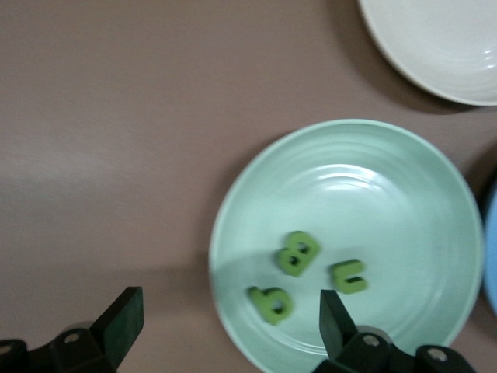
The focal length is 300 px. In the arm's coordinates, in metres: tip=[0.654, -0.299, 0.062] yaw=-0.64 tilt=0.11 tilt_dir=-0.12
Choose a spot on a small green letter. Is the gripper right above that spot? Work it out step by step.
Small green letter: at (273, 303)
Going straight down, the gripper lands at: (229, 276)
Error right in the picture ~ 0.033 m
Error up in the picture ~ -0.026 m
Picture right, in the arm's axes = (cos(yaw), sin(yaw)) = (cos(-0.64), sin(-0.64)) = (0.802, -0.597)
Picture up, in the arm's axes = (-sin(yaw), cos(yaw)) = (0.597, 0.802)
Move = error right * picture right + error up * picture up = 0.033 * (0.802, -0.597) + (-0.026) * (0.597, 0.802) = (0.011, -0.041) m
Target = tip + move = (0.654, -0.299) + (0.011, -0.041) = (0.665, -0.340) m
Length of the move = sqrt(0.011**2 + (-0.041)**2) = 0.042 m
Lined up (within 0.02 m)? 0.042 >= 0.02, so no
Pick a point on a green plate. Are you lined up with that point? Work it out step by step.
Green plate: at (378, 197)
Going straight down, the gripper lands at: (229, 276)
Error right in the picture ~ 0.116 m
Error up in the picture ~ 0.052 m
Picture right, in the arm's axes = (cos(yaw), sin(yaw)) = (cos(-0.64), sin(-0.64)) = (0.802, -0.597)
Picture up, in the arm's axes = (-sin(yaw), cos(yaw)) = (0.597, 0.802)
Move = error right * picture right + error up * picture up = 0.116 * (0.802, -0.597) + 0.052 * (0.597, 0.802) = (0.124, -0.028) m
Target = tip + move = (0.654, -0.299) + (0.124, -0.028) = (0.778, -0.327) m
Length of the move = sqrt(0.124**2 + (-0.028)**2) = 0.127 m
Lined up (within 0.02 m)? 0.127 >= 0.02, so no
